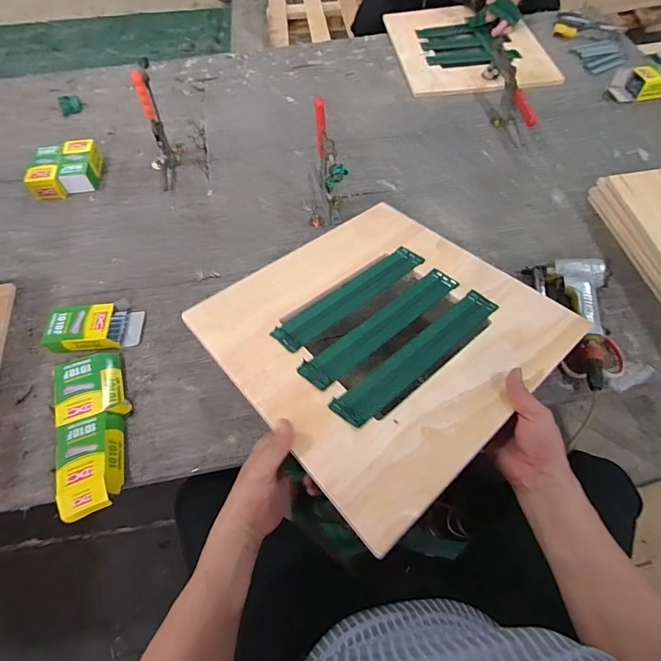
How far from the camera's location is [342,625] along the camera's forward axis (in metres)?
0.454

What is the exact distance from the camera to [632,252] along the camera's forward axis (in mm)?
789

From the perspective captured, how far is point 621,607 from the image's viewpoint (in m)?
0.407

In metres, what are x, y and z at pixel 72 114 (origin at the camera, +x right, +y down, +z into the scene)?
(-0.677, -0.567, 1.101)

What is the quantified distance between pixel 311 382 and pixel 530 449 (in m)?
0.271

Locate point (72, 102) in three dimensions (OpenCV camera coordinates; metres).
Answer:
(-0.688, -0.609, 1.121)

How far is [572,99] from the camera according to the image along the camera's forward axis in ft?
3.553

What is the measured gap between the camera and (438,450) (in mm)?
481

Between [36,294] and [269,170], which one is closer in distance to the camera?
[36,294]

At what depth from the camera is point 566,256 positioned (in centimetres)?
81.3

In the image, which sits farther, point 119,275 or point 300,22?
point 300,22

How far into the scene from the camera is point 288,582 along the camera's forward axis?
58.2 centimetres

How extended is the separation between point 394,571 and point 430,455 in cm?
52.6

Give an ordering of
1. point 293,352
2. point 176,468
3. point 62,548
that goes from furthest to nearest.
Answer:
point 62,548 → point 176,468 → point 293,352

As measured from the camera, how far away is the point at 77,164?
93.7 centimetres

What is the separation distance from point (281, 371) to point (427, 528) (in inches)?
28.34

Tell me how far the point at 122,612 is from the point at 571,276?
1.202 meters

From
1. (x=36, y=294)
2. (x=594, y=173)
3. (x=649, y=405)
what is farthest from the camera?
(x=649, y=405)

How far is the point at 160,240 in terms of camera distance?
0.883 m

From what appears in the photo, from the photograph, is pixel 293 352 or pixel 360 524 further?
pixel 293 352

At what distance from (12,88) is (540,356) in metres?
1.486

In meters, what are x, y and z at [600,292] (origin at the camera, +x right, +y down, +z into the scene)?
(0.493, -0.069, 0.768)

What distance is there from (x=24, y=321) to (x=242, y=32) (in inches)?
88.76
